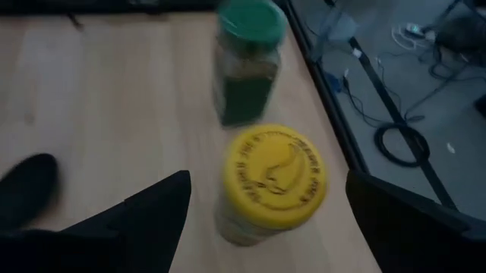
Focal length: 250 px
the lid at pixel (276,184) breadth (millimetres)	46
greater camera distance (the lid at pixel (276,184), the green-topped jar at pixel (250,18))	green-topped jar
